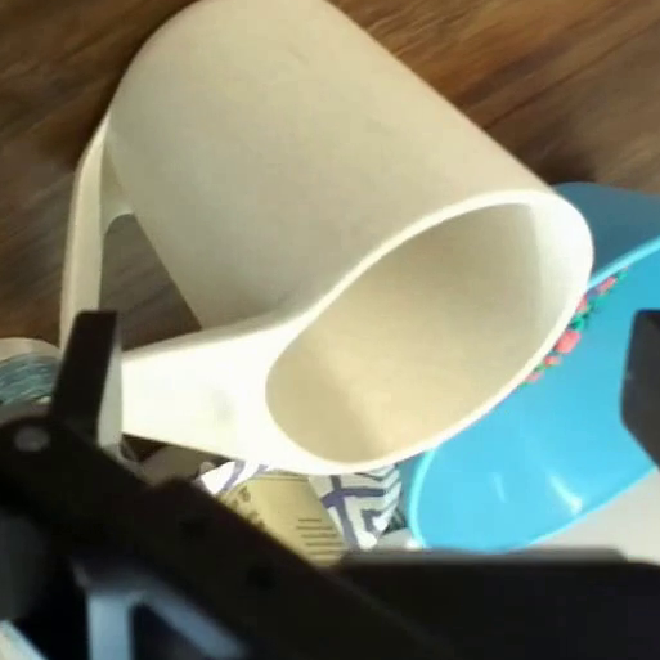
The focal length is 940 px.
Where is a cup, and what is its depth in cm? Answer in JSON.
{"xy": [376, 255], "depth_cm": 18.8}
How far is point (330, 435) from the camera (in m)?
0.232
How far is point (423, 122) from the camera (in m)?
0.213
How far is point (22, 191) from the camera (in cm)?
26.7
